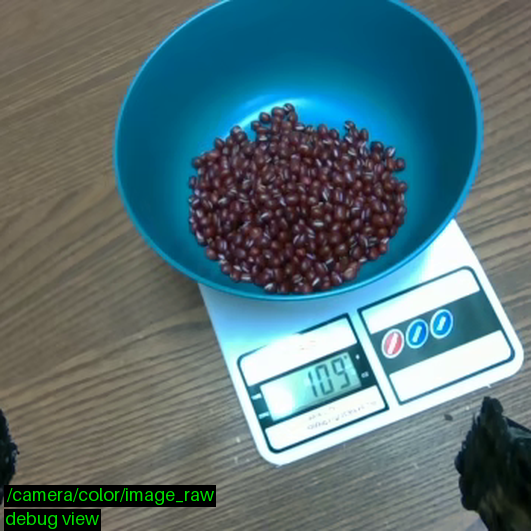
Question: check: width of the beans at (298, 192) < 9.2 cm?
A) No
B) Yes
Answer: A

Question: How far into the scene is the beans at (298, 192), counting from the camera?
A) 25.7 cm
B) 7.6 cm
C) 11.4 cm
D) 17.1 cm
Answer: A

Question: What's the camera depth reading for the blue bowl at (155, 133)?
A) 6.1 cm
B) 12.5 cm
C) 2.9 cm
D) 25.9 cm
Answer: D

